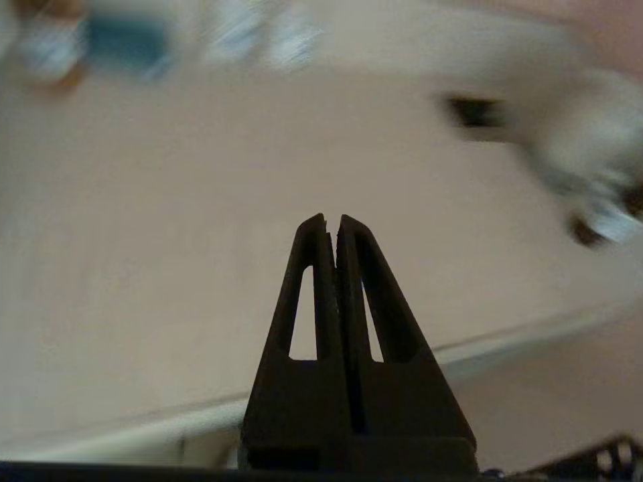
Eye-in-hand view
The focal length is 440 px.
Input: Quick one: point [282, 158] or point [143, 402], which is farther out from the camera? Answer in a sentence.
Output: It's point [282, 158].
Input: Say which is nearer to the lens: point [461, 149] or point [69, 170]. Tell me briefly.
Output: Looks like point [69, 170].
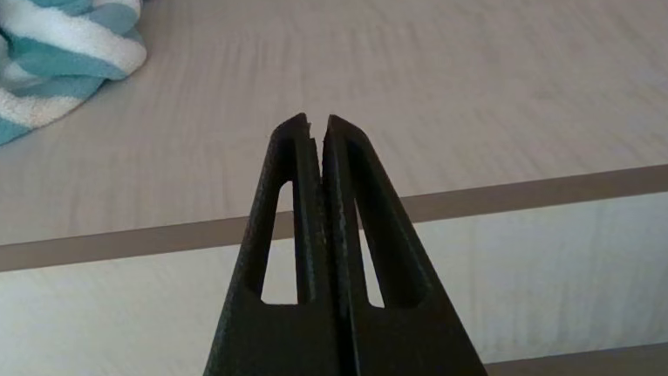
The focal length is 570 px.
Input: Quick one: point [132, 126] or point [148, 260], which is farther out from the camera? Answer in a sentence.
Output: It's point [132, 126].
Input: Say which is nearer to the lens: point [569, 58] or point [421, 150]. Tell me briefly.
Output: Looks like point [421, 150].
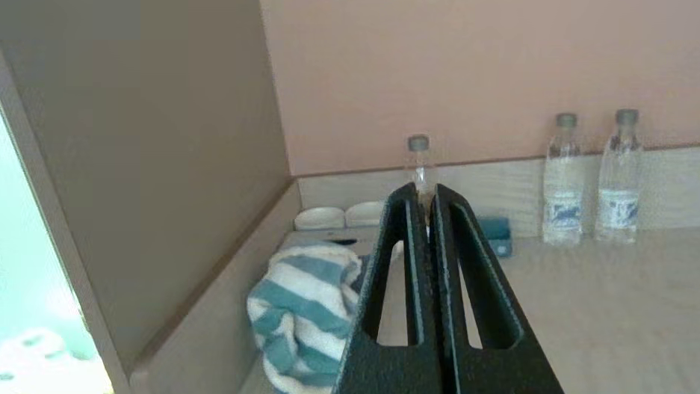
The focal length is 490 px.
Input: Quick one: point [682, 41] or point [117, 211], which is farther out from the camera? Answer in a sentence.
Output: It's point [682, 41].
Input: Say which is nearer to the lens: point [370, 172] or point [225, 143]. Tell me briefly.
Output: Looks like point [225, 143].
